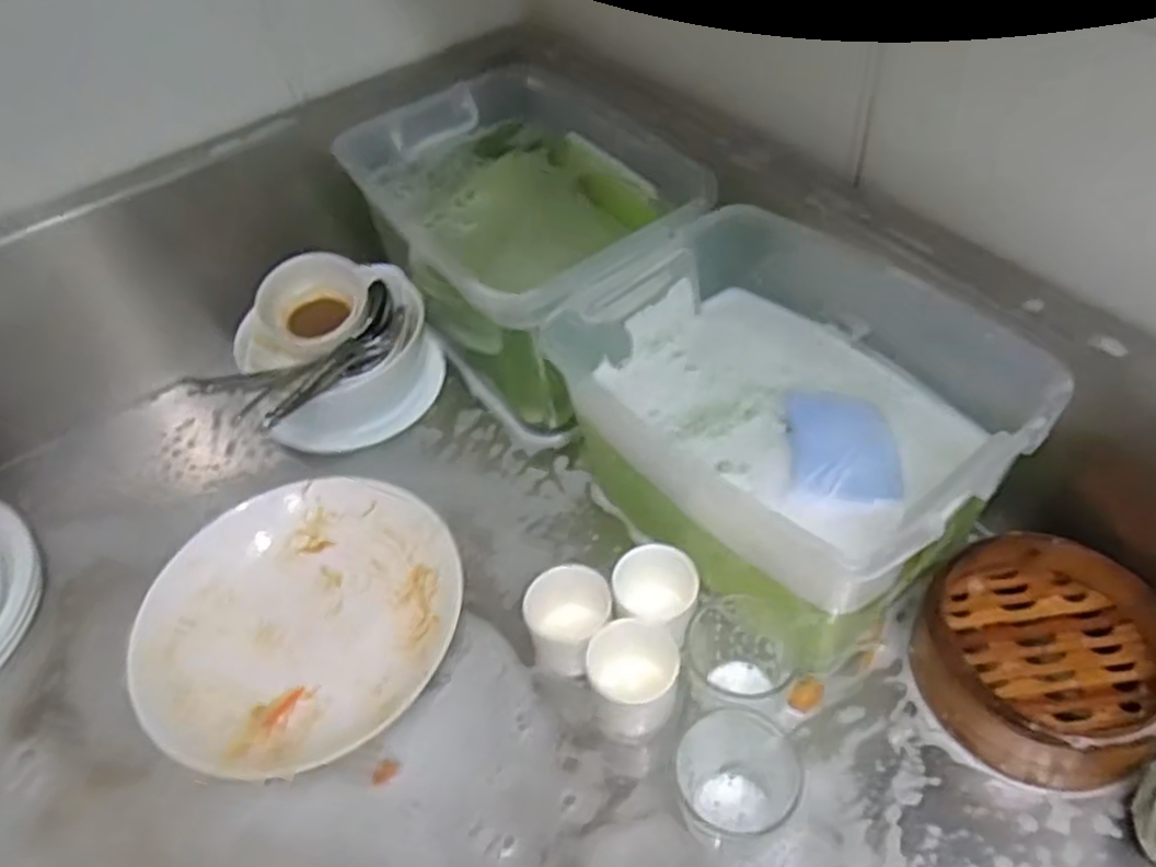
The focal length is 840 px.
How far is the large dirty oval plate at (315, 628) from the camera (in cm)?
67.9
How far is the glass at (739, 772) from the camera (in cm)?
55.1
